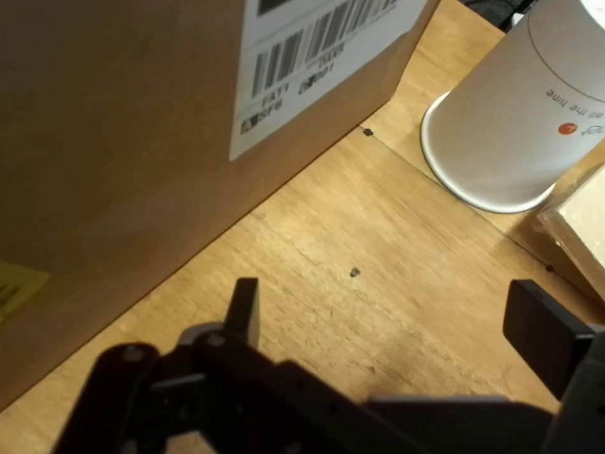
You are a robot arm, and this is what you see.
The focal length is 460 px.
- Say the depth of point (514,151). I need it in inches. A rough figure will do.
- Point (514,151) sits about 9 in away.
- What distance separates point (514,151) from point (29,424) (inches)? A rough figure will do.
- Straight line: 10 in.
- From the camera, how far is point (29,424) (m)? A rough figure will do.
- The depth is 0.17 m.
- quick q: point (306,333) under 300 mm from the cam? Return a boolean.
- True
